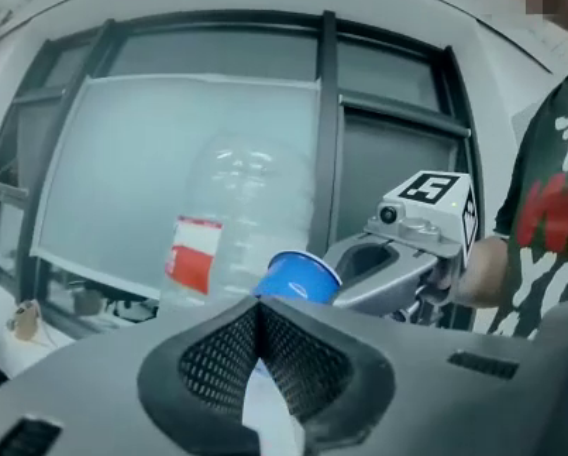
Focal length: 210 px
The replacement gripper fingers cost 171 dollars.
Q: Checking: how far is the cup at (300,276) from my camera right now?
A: 155 millimetres
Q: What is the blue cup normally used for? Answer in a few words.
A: Holding drinks
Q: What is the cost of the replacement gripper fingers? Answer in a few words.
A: 171 dollars
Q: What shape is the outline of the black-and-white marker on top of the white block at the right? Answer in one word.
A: Square
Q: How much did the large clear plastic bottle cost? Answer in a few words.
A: Can't tell from the photo
